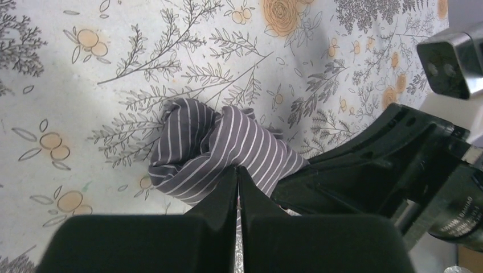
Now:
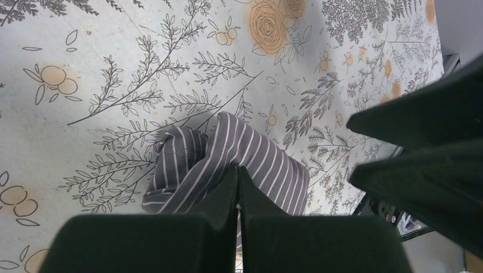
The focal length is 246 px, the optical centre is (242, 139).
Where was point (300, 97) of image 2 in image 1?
[306, 80]
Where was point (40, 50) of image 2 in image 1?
[78, 14]
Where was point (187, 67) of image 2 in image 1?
[204, 42]
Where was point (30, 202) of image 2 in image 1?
[64, 148]
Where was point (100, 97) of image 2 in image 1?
[126, 61]
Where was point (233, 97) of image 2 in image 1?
[244, 73]
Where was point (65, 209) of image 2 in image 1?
[91, 158]
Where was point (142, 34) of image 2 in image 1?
[165, 7]
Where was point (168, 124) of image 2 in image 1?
[184, 92]
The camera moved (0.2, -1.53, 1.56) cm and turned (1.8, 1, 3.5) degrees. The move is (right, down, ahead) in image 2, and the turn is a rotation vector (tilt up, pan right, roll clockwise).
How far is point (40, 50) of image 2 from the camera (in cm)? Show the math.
Same point in image 1: (78, 14)
Lens distortion: small
Without the rotation = (78, 14) rotated by (-1.8, -1, -3.5) degrees = (67, 32)
Shift in x = 67 − 40 = 27 px
Pixels from centre = 67 − 242 = -175 px
Depth = (focal length × move right − pixels from centre × move ahead) ÷ shift = (246 × 0.2 − (-175) × 1.56) ÷ 27 = (49.2 − (-273)) ÷ 27 = 322.2 ÷ 27 = 11.9 cm
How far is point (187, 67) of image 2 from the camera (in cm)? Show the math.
Same point in image 1: (204, 42)
Lens distortion: small
Without the rotation = (204, 42) rotated by (-1.8, -1, -3.5) degrees = (194, 53)
Shift in y = 53 − 67 = -14 px
Pixels from centre = 53 − 139 = -86 px
Depth = (focal length × move down − pixels from centre × move ahead) ÷ shift = (246 × (-1.53) − (-86) × 1.56) ÷ (-14) = (-376.38 − (-134.16)) ÷ (-14) = -242.22 ÷ (-14) = 17.3 cm
